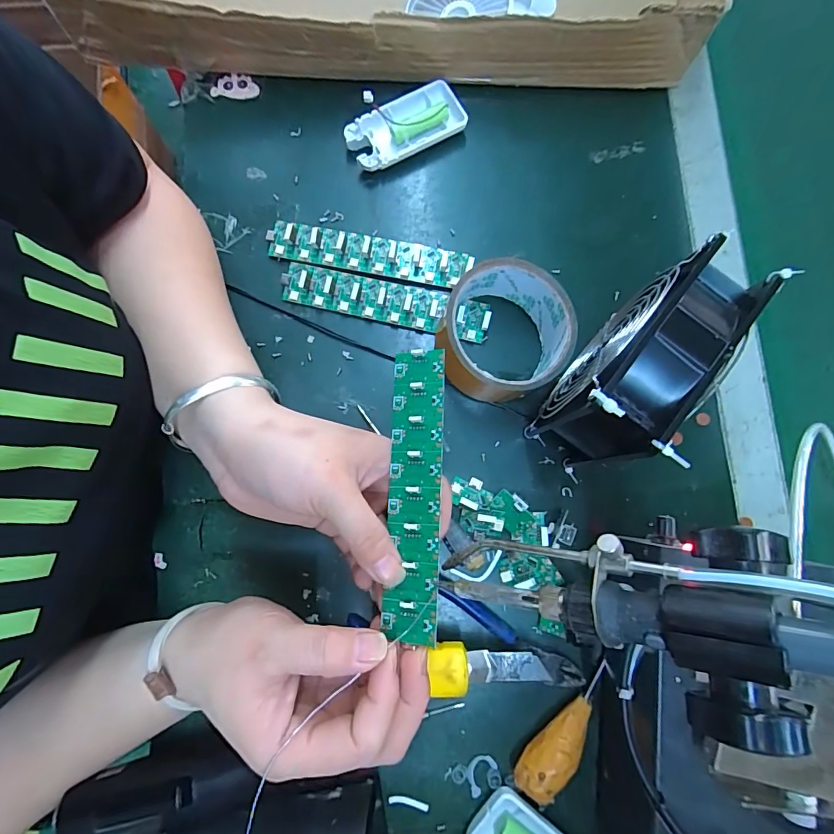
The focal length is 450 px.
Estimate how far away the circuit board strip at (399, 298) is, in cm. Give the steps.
Edges: (281, 279), (490, 324)
Actual size ≈ 16.1 cm
Apparent size = √((490 − 281)² + (324 − 279)²) = 214 px
Distance from the camera = focal length × actual size ÷ apparent size = 450 × 16.1 ÷ 214 = 33.9 cm
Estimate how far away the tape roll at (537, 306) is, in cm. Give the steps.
Edges: (504, 257), (504, 402)
Actual size ≈ 10.1 cm
Apparent size = 402 − 257 = 145 px
Distance from the camera = focal length × actual size ÷ apparent size = 450 × 10.1 ÷ 145 = 31.3 cm
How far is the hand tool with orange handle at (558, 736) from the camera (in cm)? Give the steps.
Edges: (606, 663), (512, 778)
Actual size ≈ 9.2 cm
Apparent size = √((606 − 512)² + (778 − 663)²) = 149 px
Distance from the camera = focal length × actual size ÷ apparent size = 450 × 9.2 ÷ 149 = 27.8 cm
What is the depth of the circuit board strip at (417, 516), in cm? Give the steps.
Edges: (417, 351), (408, 644)
Actual size ≈ 16.1 cm
Apparent size = √((417 − 408)² + (644 − 351)²) = 293 px
Distance from the camera = focal length × actual size ÷ apparent size = 450 × 16.1 ÷ 293 = 24.7 cm
